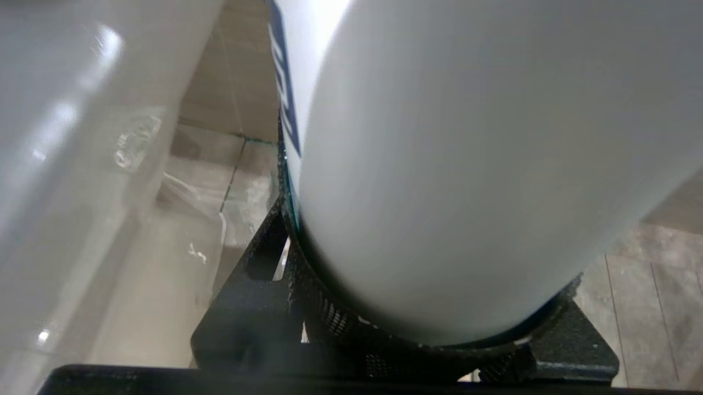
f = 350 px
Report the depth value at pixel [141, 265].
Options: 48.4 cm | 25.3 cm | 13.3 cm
48.4 cm
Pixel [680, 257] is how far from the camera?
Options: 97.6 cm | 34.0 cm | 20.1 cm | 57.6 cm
57.6 cm
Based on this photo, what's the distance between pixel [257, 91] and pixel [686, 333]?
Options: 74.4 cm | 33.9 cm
74.4 cm
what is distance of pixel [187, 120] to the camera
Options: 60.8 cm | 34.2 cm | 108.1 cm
60.8 cm
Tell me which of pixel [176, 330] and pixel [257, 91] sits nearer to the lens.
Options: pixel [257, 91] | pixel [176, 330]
pixel [176, 330]
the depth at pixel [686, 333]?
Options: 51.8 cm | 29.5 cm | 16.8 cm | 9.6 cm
51.8 cm
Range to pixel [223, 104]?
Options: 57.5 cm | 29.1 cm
57.5 cm
